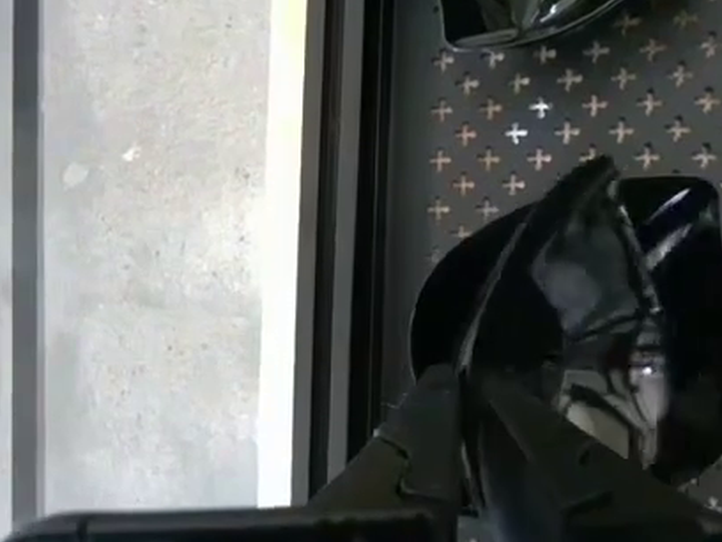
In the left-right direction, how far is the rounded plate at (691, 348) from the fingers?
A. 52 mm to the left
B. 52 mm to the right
B.
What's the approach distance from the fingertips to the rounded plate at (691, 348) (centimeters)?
2.3 cm.
